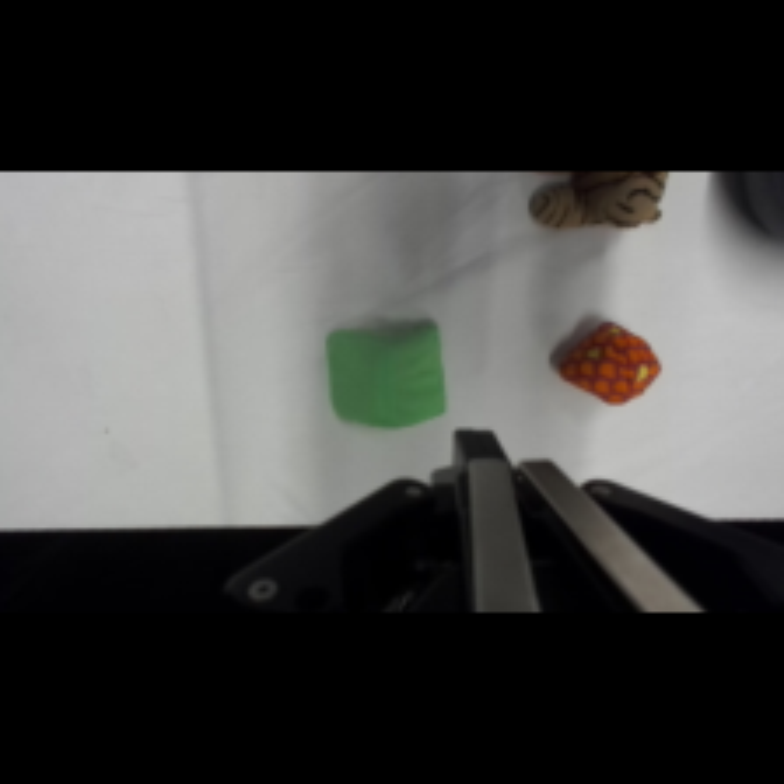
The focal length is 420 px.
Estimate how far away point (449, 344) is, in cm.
37.8
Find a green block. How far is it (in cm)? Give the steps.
Location: (386, 376)
Endpoints: (330, 382), (441, 372)
Size in pixels = √((441 - 330)² + (382 - 372)²) = 111 px
True size ≈ 9.7 cm
Depth = focal length × true size / size in pixels = 420 × 9.7 / 111 = 36.7 cm
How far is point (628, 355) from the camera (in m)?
0.326
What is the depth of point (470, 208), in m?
0.348
